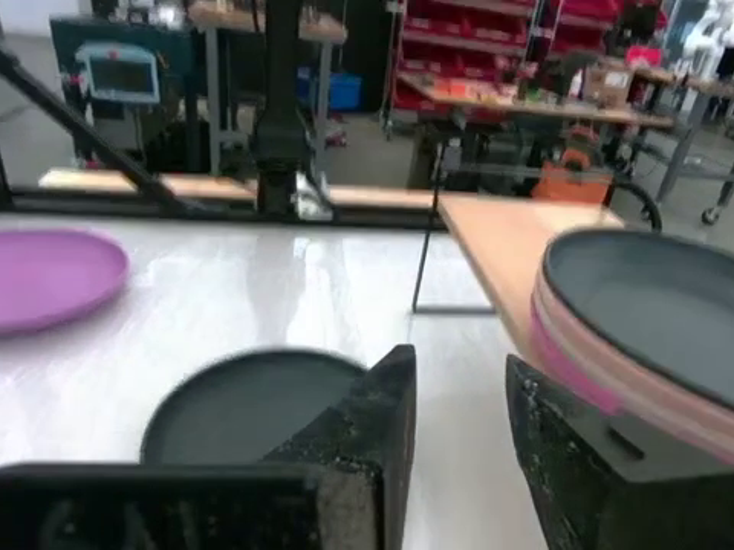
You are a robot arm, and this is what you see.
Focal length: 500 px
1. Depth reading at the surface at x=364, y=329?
roughly 53.4 cm
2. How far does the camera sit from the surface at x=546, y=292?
roughly 24.8 cm
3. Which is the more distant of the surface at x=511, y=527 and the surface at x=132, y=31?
the surface at x=132, y=31
